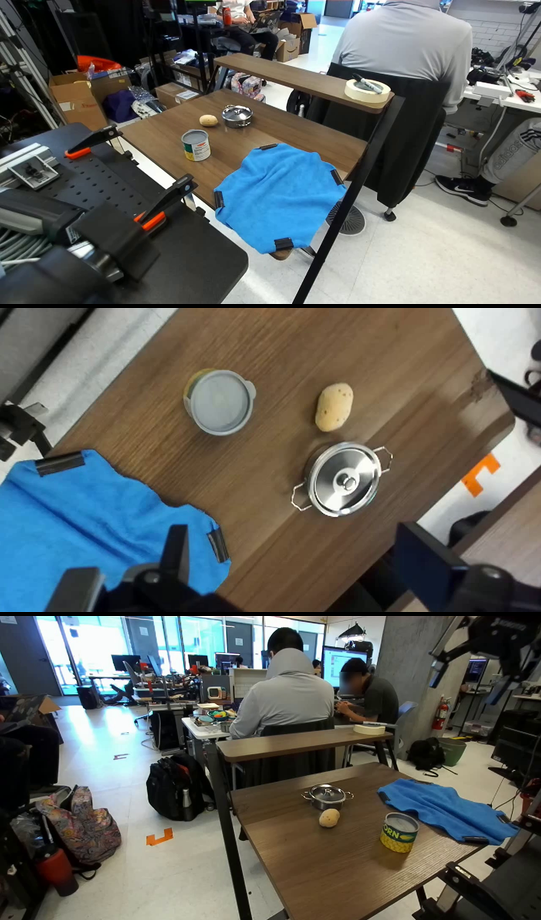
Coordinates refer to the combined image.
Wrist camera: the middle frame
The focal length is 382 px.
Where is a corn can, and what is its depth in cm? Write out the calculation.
Position in the image: (221, 404)
Edge pixels: (203, 431), (232, 371)
Size in pixels = √((232 − 203)² + (431 − 371)²) = 67 px
Physical size ≈ 6.7 cm
Distance = focal length × physical size / size in pixels = 382 × 6.7 / 67 = 38.2 cm
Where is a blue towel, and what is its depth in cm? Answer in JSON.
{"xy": [53, 547], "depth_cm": 46.0}
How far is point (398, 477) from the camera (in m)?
0.533
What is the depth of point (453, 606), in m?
0.093
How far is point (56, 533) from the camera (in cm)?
45.3
